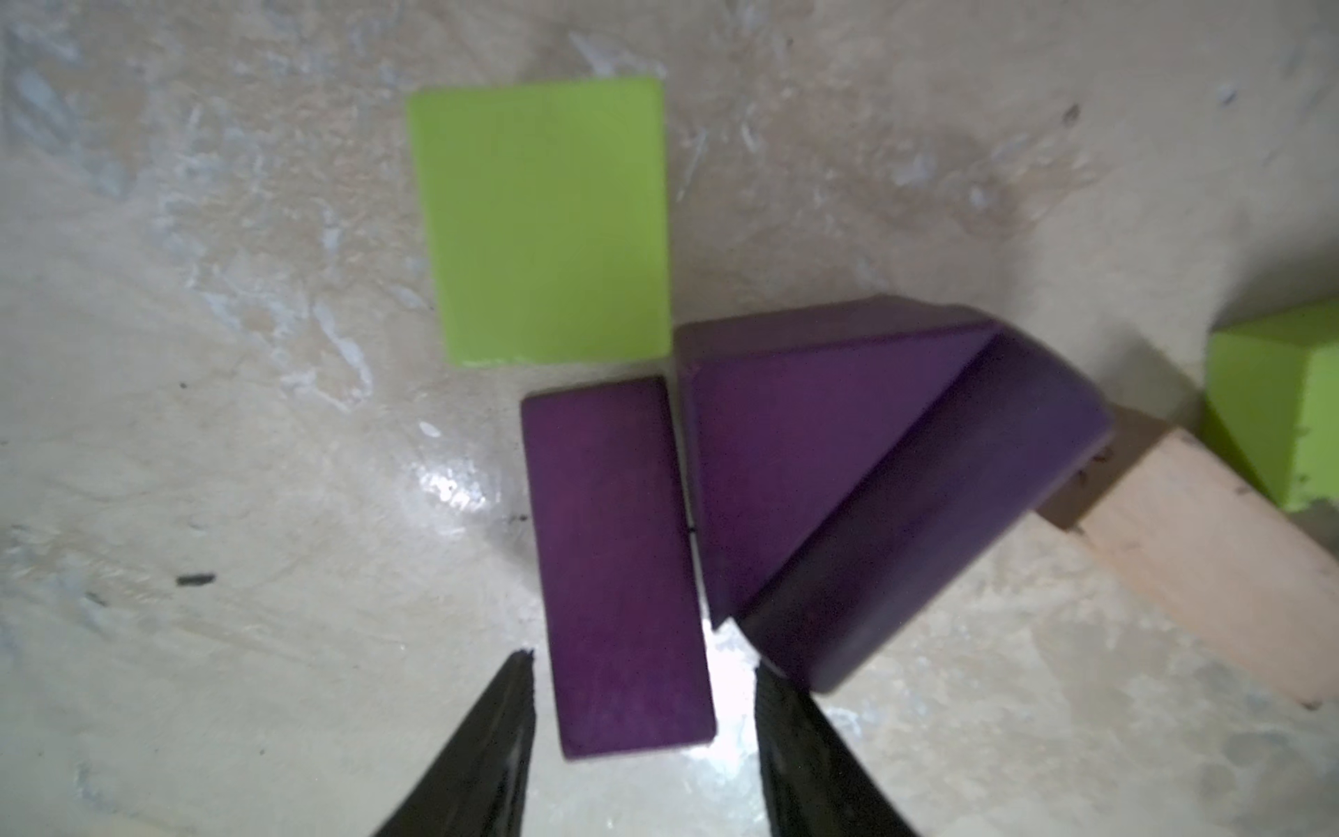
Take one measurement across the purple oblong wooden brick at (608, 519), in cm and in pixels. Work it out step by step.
True size ≈ 6.5 cm
Edges: (591, 386), (640, 749)
Size in the image = √((640 − 591)² + (749 − 386)²) = 366 px
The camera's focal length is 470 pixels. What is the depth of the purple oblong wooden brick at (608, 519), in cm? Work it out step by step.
Distance from the camera = focal length × true size ÷ size in the image = 470 × 6.5 ÷ 366 = 8.3 cm
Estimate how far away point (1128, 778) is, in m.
0.123
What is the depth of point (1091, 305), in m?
0.087
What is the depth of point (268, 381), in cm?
9.3
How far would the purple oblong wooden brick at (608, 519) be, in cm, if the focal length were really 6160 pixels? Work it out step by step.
Distance from the camera = focal length × true size ÷ size in the image = 6160 × 6.5 ÷ 366 = 109.4 cm
